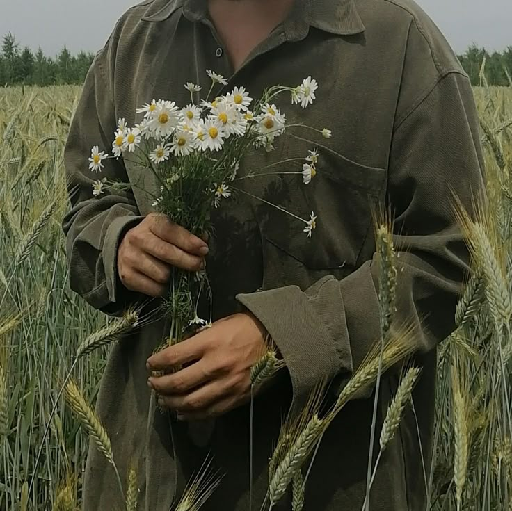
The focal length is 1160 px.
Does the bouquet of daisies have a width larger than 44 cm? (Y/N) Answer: N
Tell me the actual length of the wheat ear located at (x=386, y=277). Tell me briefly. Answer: It's about 11 cm long.
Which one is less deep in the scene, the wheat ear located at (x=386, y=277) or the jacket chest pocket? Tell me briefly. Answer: The wheat ear sits closer.
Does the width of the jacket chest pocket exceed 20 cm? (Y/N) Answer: N
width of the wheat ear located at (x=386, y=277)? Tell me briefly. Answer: Around 2 cm, I'd say.
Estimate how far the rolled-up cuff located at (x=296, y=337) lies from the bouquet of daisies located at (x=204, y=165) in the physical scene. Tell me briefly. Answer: I'd say 22 cm.
